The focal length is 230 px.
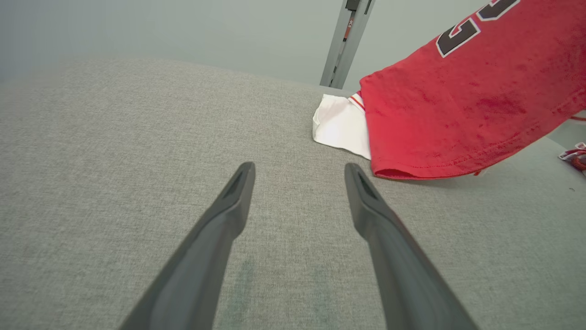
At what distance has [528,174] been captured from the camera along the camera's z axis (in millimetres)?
307

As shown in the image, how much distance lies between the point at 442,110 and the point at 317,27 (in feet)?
1.545

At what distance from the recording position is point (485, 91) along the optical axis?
0.209 meters

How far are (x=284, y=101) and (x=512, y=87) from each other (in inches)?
9.45

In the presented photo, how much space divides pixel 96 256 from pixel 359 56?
2.316ft

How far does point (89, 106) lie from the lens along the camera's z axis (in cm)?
22.6

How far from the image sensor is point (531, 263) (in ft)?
0.627

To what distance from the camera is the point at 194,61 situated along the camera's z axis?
2.051 feet

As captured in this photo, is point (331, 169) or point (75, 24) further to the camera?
point (75, 24)

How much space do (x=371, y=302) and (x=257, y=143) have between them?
0.164 meters

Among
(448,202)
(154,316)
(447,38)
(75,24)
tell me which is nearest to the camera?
(154,316)

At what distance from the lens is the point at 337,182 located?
21.3 cm

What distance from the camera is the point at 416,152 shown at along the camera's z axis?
23.8 cm

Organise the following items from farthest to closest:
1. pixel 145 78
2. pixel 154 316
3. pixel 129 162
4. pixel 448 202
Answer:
1. pixel 145 78
2. pixel 448 202
3. pixel 129 162
4. pixel 154 316

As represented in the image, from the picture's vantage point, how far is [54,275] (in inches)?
4.71

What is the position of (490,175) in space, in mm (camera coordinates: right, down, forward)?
(251, 23, 276)

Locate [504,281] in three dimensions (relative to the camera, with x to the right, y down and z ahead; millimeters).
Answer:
(175, 102, 174)

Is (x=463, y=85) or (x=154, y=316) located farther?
(x=463, y=85)

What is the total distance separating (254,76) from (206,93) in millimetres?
111

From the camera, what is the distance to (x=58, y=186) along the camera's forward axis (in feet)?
0.511

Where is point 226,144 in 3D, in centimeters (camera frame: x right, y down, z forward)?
(-6.5, -1.3, 22.0)

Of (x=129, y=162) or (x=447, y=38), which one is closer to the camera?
(x=129, y=162)

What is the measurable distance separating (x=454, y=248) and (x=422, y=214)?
37 mm
